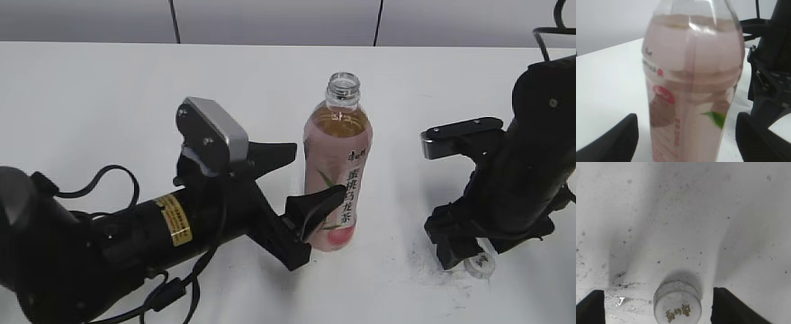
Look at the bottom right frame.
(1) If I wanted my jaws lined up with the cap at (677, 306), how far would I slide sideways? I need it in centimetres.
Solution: Something like 1 centimetre to the right.
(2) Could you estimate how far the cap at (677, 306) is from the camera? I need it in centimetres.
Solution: Maybe 12 centimetres.
